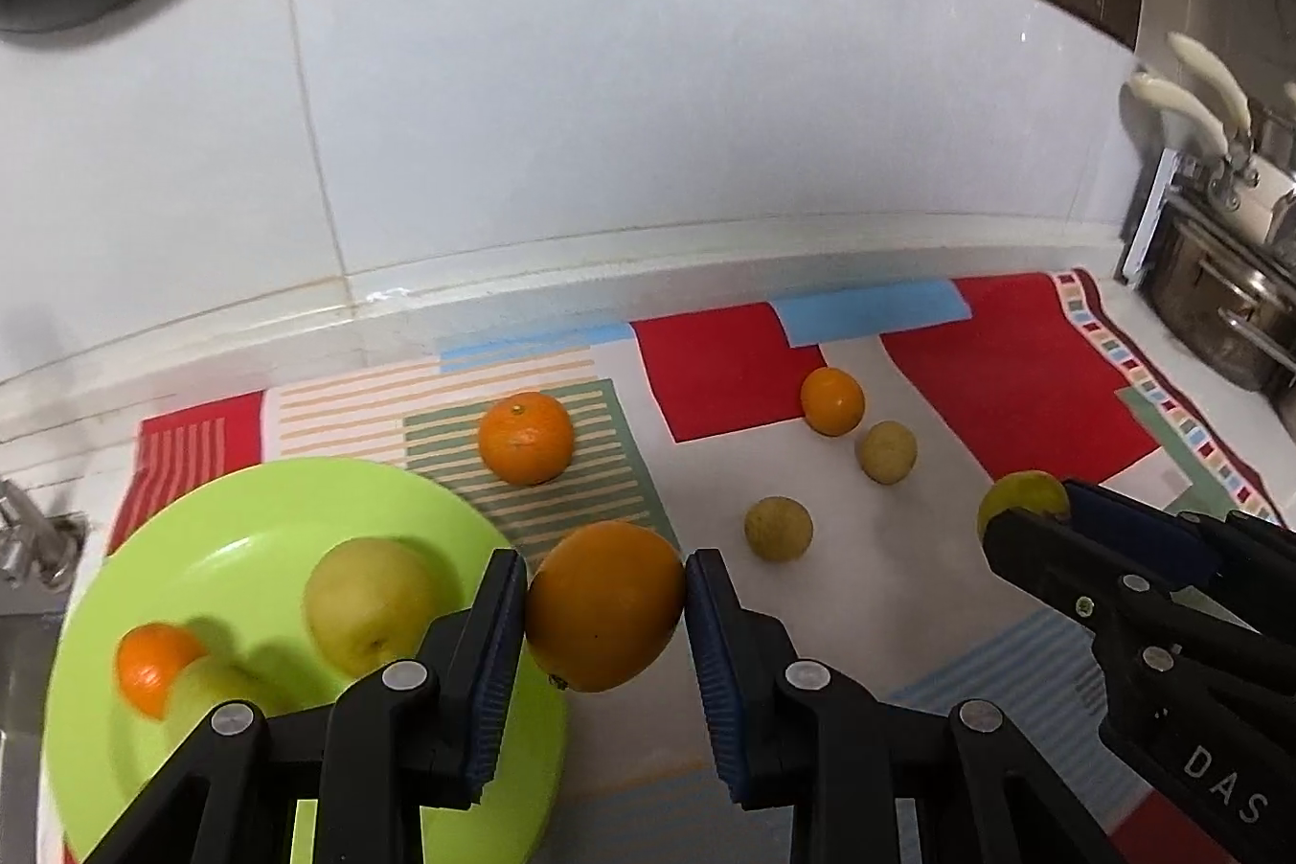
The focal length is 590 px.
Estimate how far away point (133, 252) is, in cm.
23.0
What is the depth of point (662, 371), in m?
0.305
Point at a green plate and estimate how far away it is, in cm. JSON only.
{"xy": [225, 562], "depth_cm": 21.1}
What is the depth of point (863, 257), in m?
0.349
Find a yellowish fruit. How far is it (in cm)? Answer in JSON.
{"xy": [779, 528], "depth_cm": 21.7}
